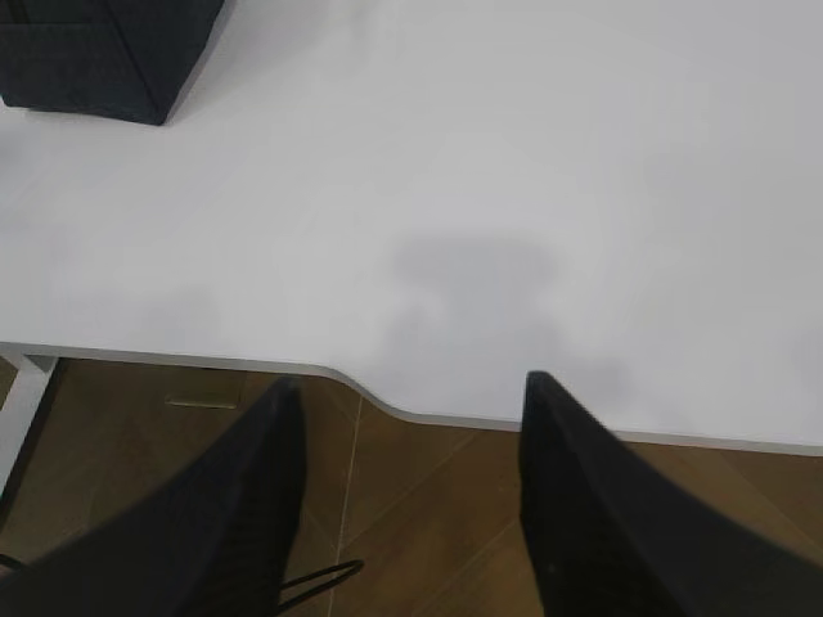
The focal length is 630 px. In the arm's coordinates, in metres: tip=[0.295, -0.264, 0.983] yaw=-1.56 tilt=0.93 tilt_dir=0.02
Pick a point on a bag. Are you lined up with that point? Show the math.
Bag: pixel (109, 58)
Going straight down, the gripper lands at: (408, 551)
Gap right in the picture ≈ -0.185 m
Gap up in the picture ≈ 0.291 m
Picture right, in the arm's axes = (cos(yaw), sin(yaw)) = (cos(-1.56), sin(-1.56)) = (0.011, -1.000)
Picture up, in the arm's axes = (-sin(yaw), cos(yaw)) = (1.000, 0.011)
Move = gap right · picture right + gap up · picture up = -0.185 · (0.011, -1.000) + 0.291 · (1.000, 0.011) = (0.289, 0.188) m
Target = tip + move = (0.295, -0.264) + (0.289, 0.188) = (0.584, -0.076) m
Length of the move = √(0.289² + 0.188²) = 0.345 m
Lined up (within 0.02 m)? 0.345 ≥ 0.02, so no
